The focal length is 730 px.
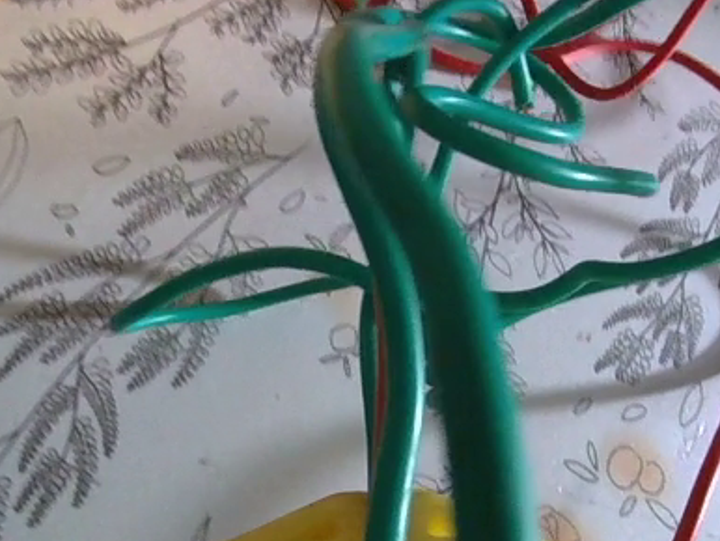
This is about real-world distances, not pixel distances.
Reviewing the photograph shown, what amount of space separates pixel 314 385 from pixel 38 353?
50 millimetres

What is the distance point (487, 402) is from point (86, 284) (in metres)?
0.109

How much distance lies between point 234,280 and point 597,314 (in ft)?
0.261

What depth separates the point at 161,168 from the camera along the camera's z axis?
0.482ft

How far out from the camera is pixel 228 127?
0.505ft

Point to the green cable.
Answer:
(467, 357)

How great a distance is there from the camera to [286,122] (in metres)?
0.158

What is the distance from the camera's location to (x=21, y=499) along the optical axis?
12.1cm

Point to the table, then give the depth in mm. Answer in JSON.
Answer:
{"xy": [45, 377], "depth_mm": 128}

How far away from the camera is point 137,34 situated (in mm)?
156

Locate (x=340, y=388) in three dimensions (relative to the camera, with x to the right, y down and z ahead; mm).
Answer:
(-4, 23, 140)

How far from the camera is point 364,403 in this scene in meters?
0.134

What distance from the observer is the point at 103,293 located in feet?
0.446

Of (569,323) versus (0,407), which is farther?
(569,323)

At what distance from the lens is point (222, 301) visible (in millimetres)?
141

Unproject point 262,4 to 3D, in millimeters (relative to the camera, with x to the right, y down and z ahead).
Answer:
(-23, -61, 167)

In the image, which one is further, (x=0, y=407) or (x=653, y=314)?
(x=653, y=314)

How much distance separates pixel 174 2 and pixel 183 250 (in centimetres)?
5.9

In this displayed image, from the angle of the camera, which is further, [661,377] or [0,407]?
[661,377]
